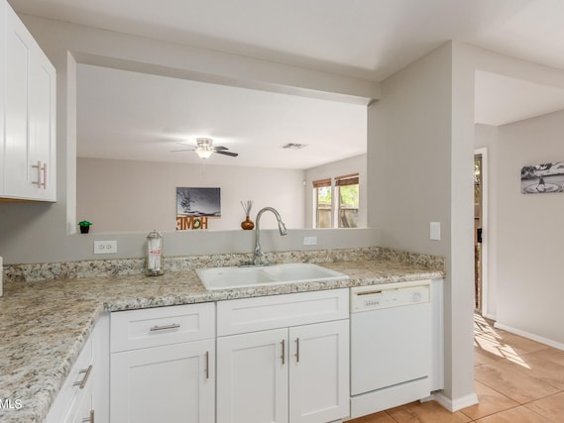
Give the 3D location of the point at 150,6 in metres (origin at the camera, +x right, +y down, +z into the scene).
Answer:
(-0.70, -1.09, 1.59)

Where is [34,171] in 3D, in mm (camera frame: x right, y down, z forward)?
(-1116, -179, 1319)

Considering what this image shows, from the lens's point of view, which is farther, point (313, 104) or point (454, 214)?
point (313, 104)

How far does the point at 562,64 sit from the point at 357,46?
160 centimetres

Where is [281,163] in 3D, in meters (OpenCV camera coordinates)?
(-0.03, -1.06, 6.76)

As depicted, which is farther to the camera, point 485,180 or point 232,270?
point 485,180

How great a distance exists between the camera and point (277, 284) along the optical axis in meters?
1.58

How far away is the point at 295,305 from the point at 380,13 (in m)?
1.66

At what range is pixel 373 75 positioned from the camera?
2437 mm

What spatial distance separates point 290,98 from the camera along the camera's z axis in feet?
9.57

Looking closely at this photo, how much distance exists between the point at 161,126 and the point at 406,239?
307cm

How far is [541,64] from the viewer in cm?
231

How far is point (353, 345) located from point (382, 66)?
195 centimetres

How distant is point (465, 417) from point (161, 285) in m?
1.98

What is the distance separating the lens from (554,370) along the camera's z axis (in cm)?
247

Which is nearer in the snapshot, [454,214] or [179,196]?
[454,214]

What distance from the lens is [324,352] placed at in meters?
1.68

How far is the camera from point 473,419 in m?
1.88

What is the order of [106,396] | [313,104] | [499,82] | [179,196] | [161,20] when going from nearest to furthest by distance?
[106,396], [161,20], [499,82], [313,104], [179,196]

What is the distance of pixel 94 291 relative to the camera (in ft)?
4.68

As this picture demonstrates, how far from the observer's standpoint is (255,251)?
2113 mm

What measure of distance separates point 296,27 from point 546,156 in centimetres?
272

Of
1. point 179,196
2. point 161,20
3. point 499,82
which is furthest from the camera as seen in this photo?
point 179,196
